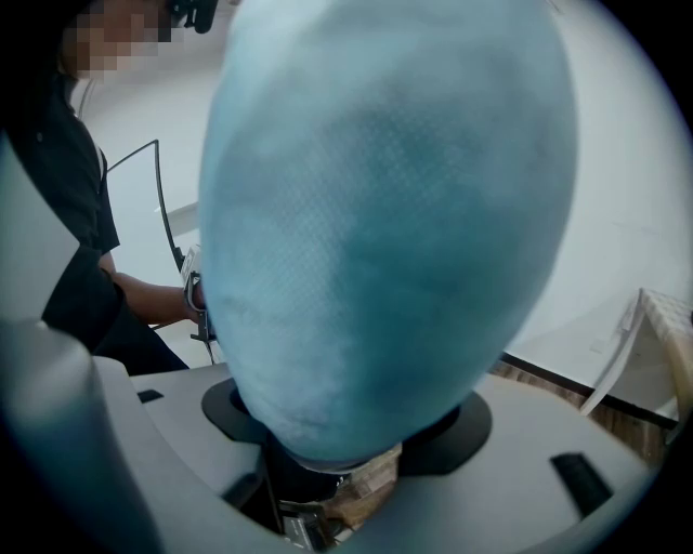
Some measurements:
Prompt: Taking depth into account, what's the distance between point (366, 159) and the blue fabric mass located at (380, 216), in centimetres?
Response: Roughly 2.8 centimetres.

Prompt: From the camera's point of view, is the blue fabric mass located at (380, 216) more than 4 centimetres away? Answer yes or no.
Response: Yes.

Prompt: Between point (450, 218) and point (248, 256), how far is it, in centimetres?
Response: Roughly 9.3 centimetres.

